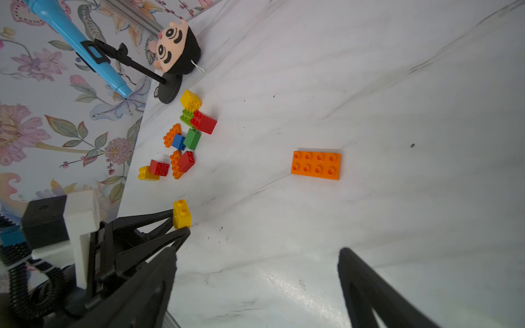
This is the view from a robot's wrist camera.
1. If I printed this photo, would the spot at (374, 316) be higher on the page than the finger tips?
No
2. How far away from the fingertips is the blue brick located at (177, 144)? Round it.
41 cm
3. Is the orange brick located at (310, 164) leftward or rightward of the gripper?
Right
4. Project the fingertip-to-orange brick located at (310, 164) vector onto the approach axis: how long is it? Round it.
16 cm
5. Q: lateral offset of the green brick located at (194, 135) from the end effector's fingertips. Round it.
Left 14 cm
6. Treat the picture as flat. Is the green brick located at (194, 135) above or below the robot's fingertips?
Above
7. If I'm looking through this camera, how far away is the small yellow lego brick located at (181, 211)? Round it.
24 cm
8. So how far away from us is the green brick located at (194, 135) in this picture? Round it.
42 cm
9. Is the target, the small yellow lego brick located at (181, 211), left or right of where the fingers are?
Left
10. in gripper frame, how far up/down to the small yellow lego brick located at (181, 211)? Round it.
Down 7 cm
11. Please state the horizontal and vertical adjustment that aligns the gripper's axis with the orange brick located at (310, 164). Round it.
Right 7 cm, down 3 cm
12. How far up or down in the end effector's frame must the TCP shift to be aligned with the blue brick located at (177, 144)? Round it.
Down 9 cm
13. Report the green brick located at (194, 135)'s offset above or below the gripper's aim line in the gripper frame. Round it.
Down 6 cm
